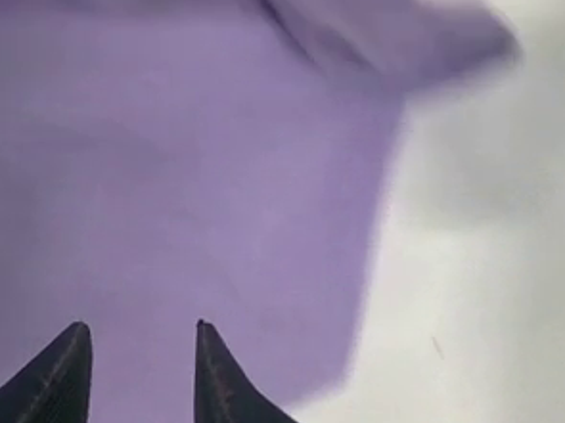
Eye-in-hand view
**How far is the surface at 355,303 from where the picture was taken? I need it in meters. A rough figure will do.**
Somewhere near 0.37m.

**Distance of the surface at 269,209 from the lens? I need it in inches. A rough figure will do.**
Looks like 12in.

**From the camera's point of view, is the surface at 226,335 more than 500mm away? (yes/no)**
No

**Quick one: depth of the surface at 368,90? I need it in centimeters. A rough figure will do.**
Depth: 33cm.

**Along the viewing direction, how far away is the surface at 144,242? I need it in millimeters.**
The surface at 144,242 sits about 264mm away.

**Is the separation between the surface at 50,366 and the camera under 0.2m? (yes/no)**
Yes

